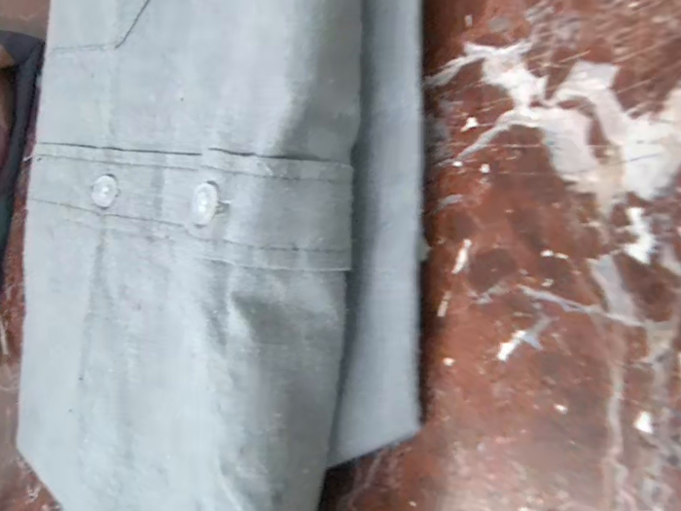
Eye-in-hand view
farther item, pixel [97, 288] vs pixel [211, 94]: pixel [97, 288]
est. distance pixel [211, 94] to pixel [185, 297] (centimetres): 6
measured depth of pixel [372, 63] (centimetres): 20
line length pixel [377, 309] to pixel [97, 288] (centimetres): 12
